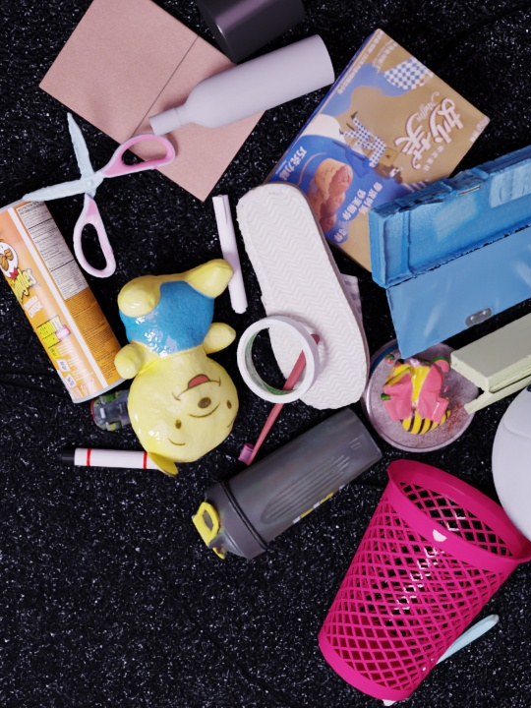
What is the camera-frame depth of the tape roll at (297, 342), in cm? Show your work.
Edges: (277, 315), (277, 403)
Actual size across the view ≈ 9.5 cm
Size in the image = 403 - 315 = 88 px
Focal length ≈ 900 px
Depth = focal length · actual size / size in the image = 900 · 9.5 / 88 = 97.2 cm
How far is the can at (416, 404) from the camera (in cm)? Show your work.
Edges: (362, 395), (478, 394)
Actual size across the view ≈ 13.4 cm
Size in the image = √((478 - 362)² + (395 - 394)²) = 116 px
Depth = focal length · actual size / size in the image = 900 · 13.4 / 116 = 104.0 cm
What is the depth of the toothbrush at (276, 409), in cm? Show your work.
Edges: (319, 335), (242, 463)
Actual size across the view ≈ 16.7 cm
Size in the image = √((319 - 242)² + (463 - 335)²) = 149 px
Depth = focal length · actual size / size in the image = 900 · 16.7 / 149 = 100.9 cm
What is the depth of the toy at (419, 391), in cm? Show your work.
Edges: (414, 357), (414, 434)
Actual size across the view ≈ 8.5 cm
Size in the image = 434 - 357 = 77 px
Depth = focal length · actual size / size in the image = 900 · 8.5 / 77 = 99.4 cm
